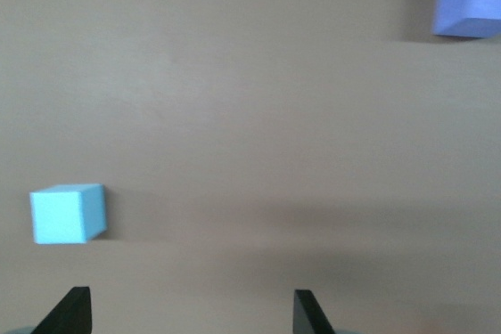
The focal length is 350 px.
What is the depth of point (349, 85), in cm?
41.2
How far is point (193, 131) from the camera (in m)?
0.432
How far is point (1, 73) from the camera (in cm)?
44.2
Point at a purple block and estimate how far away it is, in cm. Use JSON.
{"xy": [468, 0], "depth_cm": 33.8}
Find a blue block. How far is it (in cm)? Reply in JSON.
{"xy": [66, 214], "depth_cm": 39.3}
